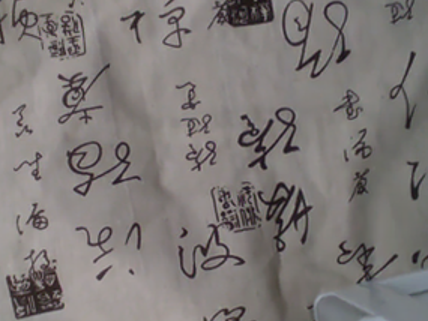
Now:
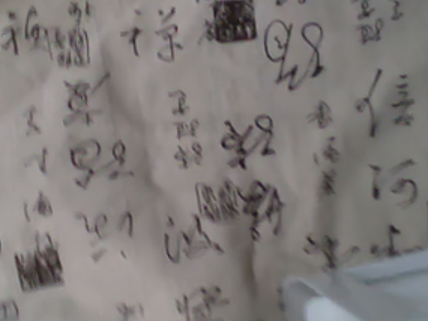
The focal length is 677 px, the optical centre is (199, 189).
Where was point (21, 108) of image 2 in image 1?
[10, 106]
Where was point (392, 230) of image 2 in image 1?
out of view
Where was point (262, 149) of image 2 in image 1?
[284, 145]
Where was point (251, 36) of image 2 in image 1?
[268, 18]
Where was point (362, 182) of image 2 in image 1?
[398, 180]
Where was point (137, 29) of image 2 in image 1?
[139, 12]
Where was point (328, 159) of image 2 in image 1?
[359, 155]
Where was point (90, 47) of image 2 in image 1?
[86, 34]
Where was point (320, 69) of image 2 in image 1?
[346, 54]
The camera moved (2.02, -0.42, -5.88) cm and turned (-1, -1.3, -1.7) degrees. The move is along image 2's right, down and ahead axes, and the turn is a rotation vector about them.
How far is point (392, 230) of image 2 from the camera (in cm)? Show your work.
Match in image 1: out of view, so can't triangulate
Depth ≈ 49.4 cm
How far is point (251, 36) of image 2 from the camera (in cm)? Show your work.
Match in image 1: (268, 18)
Lens distortion: small
With the camera's turn undone = (268, 18) rotated by (1, 1.3, 1.7) degrees = (289, 7)
Disparity in x = 289 - 251 = 38 px
Pixels from centre = 289 - 199 = 90 px
Depth = (focal length * move right - pixels from centre * move ahead) / disparity = (677 * 2.02 - 90 * (-5.88)) / 38 = (1367.54 - (-529.2)) / 38 = 1896.74 / 38 = 49.9 cm
